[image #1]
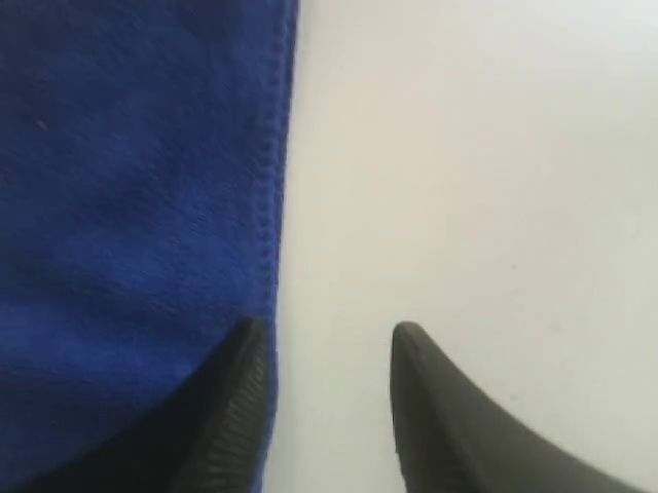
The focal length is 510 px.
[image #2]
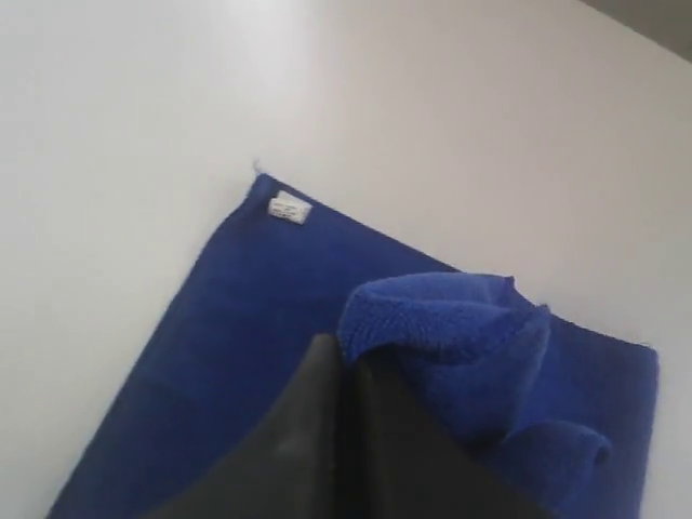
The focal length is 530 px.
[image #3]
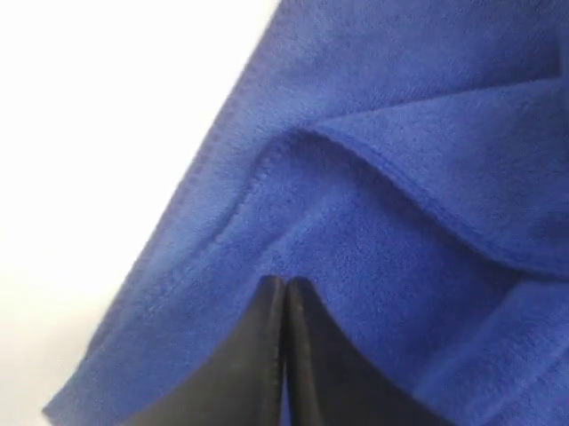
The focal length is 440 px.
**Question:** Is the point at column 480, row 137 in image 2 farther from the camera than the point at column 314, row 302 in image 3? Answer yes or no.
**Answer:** yes

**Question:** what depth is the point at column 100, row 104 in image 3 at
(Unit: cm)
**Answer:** ~18.4 centimeters

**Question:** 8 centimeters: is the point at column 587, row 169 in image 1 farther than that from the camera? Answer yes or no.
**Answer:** yes

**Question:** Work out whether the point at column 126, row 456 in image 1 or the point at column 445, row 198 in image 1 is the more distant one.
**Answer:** the point at column 445, row 198 in image 1

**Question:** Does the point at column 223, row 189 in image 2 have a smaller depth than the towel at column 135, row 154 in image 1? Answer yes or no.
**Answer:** no

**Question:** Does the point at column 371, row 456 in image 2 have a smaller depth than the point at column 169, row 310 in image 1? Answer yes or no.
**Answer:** yes

